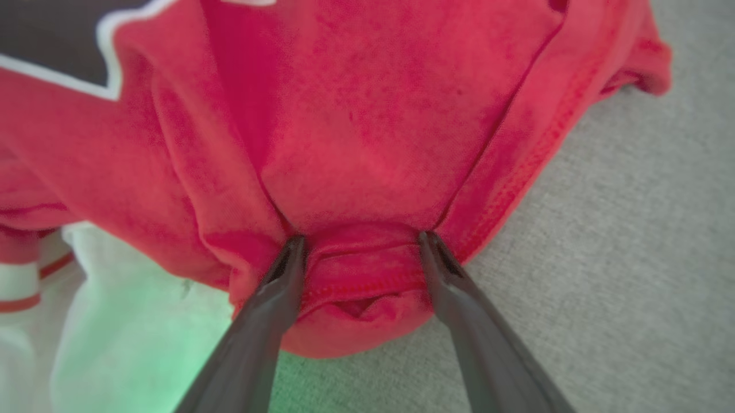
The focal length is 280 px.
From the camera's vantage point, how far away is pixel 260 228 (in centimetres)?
9.6

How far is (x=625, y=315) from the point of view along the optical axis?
0.10 m

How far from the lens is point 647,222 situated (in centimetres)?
11.0

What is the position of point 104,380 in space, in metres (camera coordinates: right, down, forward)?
(-0.105, 0.073, 0.108)

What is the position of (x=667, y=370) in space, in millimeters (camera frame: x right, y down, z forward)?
(116, 66, 101)

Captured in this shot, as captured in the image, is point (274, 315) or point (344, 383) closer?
point (274, 315)

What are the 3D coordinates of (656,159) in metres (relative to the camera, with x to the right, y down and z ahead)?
(0.122, -0.017, 0.114)

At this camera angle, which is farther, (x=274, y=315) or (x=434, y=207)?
(x=434, y=207)

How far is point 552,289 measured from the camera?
106 millimetres

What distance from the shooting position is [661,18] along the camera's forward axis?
128mm

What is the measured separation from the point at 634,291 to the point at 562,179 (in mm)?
51

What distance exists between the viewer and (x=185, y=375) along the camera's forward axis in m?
0.10

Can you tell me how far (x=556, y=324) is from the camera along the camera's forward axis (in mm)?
104

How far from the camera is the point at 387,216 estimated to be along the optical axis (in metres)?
0.10

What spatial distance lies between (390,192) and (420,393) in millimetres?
74

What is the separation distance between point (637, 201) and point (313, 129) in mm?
130

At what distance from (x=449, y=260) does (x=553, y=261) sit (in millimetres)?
51

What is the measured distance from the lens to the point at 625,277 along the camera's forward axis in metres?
0.11

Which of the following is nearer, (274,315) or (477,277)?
(274,315)

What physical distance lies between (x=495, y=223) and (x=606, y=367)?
7.0 centimetres

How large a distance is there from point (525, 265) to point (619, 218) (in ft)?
0.14
